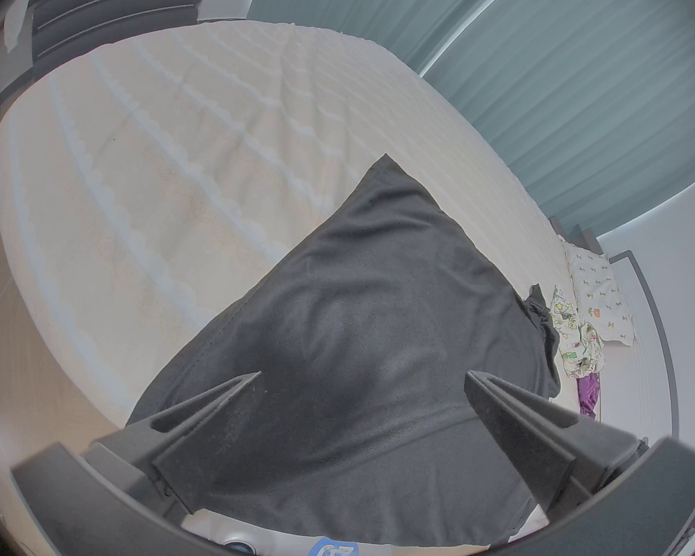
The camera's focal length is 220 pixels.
**Question:** For this image, determine the depth of point (514, 133). Report lengths in inches.
**Answer:** I'd estimate 39.5 inches.

**Question:** For this image, determine the depth of point (416, 344). Report lengths in inches.
**Answer:** I'd estimate 8.2 inches.

**Question:** For this image, determine the depth of point (245, 99). Report lengths in inches.
**Answer:** I'd estimate 8.8 inches.

**Question:** For this image, determine the depth of point (354, 472). Report lengths in inches.
**Answer:** I'd estimate 5.5 inches.

**Question:** For this image, determine the depth of point (292, 226). Report lengths in inches.
**Answer:** I'd estimate 7.7 inches.

